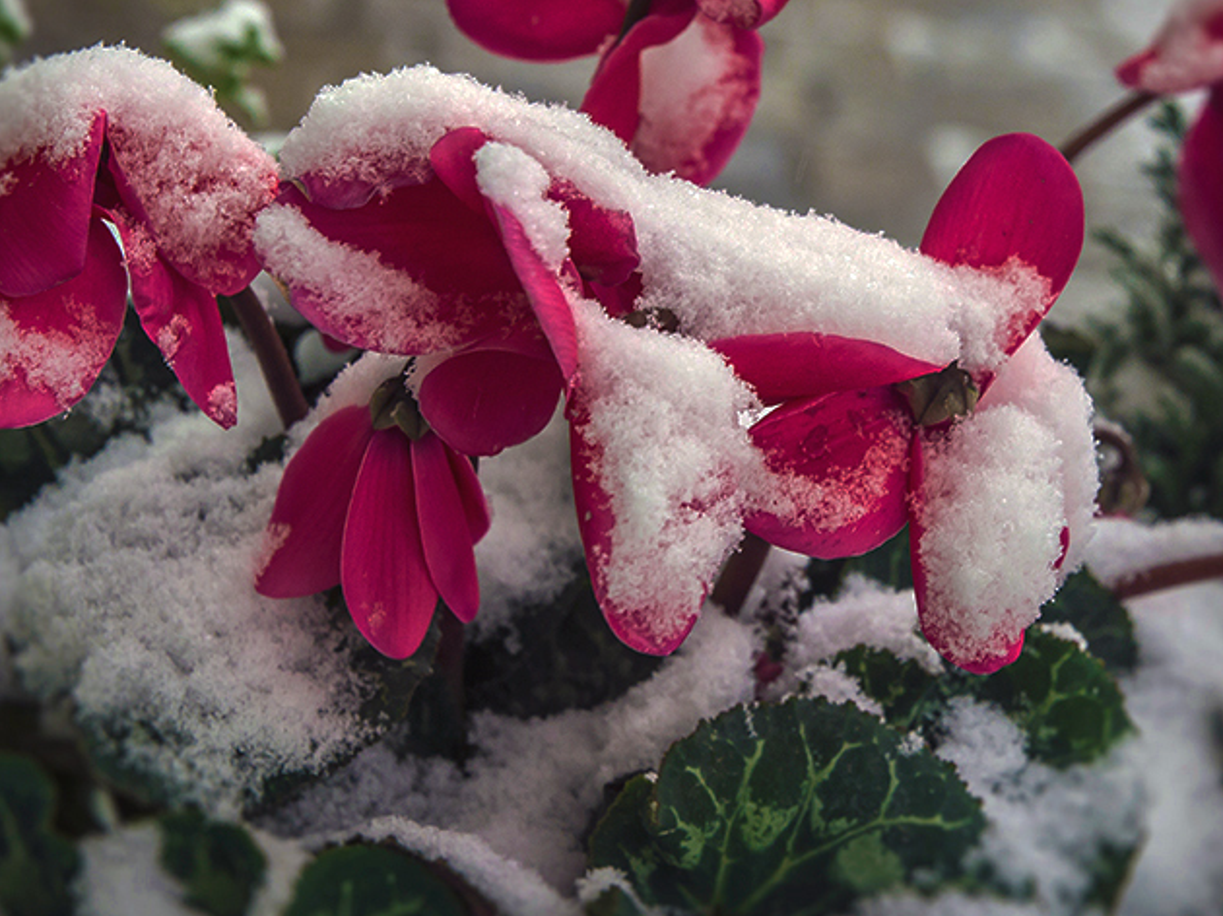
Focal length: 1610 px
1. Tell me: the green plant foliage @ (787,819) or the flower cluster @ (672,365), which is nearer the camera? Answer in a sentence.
Comparing the green plant foliage @ (787,819) and the flower cluster @ (672,365), the smaller distance from the camera belongs to the flower cluster.
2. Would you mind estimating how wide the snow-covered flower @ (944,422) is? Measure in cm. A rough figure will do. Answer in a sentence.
The span of the snow-covered flower @ (944,422) from edge to edge is 4 centimeters.
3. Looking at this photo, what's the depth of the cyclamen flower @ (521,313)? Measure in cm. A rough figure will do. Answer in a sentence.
The distance between the lens and the cyclamen flower @ (521,313) is 15 centimeters.
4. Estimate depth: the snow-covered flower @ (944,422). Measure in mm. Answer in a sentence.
Looking through the camera, the snow-covered flower @ (944,422) is about 155 millimeters away.
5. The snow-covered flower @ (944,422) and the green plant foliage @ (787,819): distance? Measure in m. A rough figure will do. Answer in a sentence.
The vector from the snow-covered flower @ (944,422) to the green plant foliage @ (787,819) has a length of 0.05 meters.
